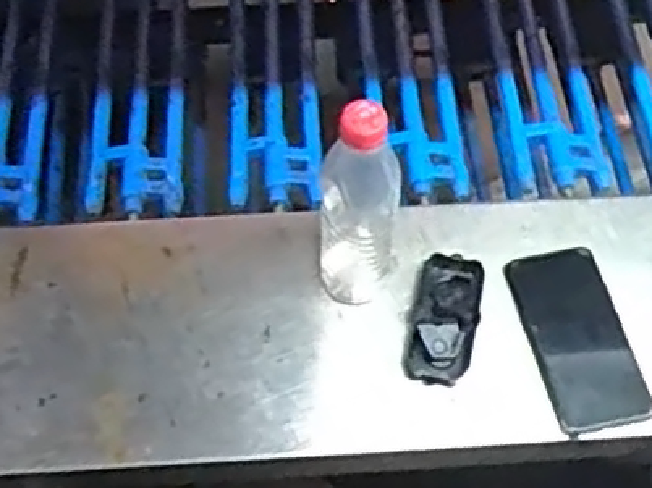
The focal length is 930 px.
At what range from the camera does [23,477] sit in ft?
2.42

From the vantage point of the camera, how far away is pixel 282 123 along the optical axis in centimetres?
94.0

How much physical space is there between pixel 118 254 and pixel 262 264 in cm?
13.0

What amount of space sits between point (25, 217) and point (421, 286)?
388mm

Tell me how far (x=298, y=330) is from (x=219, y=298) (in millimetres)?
76

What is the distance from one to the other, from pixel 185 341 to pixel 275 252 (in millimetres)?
113

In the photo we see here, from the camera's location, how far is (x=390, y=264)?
815 millimetres

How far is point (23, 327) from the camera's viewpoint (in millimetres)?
792

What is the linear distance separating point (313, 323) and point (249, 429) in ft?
0.35

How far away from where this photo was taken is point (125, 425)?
0.75 m

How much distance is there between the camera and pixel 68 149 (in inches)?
46.23

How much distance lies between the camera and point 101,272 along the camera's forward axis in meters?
0.82

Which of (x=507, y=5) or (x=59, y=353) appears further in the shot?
(x=507, y=5)

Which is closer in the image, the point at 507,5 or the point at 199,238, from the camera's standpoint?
the point at 199,238

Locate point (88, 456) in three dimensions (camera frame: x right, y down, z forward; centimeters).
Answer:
(-18.8, 16.8, 73.8)

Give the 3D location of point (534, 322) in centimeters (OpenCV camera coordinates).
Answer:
(17.9, 6.7, 80.1)

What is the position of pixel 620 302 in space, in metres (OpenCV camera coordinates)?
(0.255, 0.051, 0.812)

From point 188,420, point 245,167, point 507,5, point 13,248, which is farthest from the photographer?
point 507,5

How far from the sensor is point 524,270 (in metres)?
0.82

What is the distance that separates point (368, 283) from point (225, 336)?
130mm

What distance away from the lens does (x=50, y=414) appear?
751 mm

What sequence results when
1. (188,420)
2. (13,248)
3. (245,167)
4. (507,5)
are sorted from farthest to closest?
(507,5) → (245,167) → (13,248) → (188,420)
